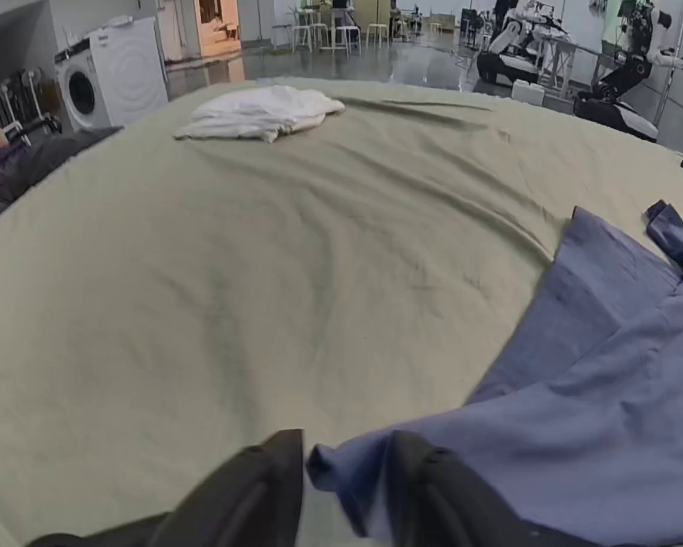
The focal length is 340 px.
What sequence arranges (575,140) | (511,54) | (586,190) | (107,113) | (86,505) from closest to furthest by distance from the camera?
1. (86,505)
2. (586,190)
3. (575,140)
4. (107,113)
5. (511,54)

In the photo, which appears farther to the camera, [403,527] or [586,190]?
[586,190]

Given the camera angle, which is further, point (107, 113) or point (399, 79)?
point (399, 79)

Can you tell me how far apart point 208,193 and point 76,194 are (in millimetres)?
281

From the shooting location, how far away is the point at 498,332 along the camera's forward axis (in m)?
0.23

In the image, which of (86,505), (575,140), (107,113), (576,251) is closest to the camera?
(86,505)

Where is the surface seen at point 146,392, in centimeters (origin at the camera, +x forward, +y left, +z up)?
(20.1, 13.6, -8.1)

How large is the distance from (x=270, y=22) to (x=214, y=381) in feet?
23.10

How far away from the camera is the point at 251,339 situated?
0.23m

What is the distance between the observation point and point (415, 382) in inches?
8.09

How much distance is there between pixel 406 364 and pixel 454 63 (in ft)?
16.20

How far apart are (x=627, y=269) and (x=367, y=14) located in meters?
6.67

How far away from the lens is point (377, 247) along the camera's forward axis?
11.97 inches

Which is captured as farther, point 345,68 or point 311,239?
point 345,68

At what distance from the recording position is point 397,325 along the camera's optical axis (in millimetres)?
239

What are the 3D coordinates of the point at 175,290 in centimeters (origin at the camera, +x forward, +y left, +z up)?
(27.2, 14.4, -1.3)

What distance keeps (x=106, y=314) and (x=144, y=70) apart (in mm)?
2425

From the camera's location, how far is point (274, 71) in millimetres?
3558

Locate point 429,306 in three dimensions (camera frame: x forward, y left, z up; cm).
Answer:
(25.1, -6.7, -2.5)

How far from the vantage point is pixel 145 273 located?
290 mm

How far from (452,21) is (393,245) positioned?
685.8cm

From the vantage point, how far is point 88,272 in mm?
296

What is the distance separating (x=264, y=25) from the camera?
5.26m
